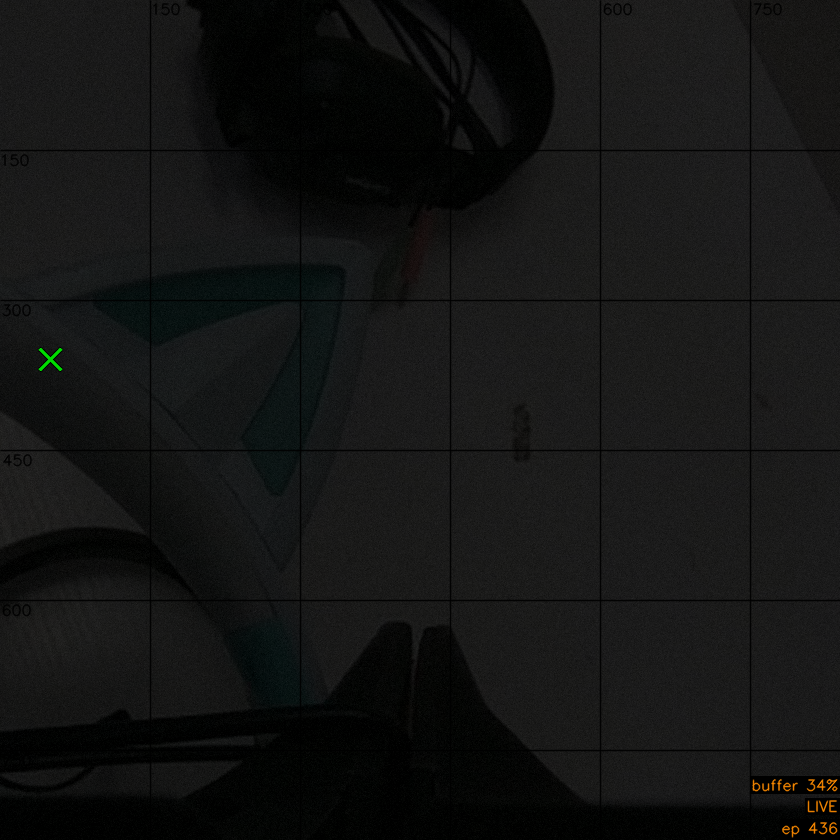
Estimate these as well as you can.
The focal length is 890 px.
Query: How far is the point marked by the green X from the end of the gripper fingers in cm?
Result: 7.1
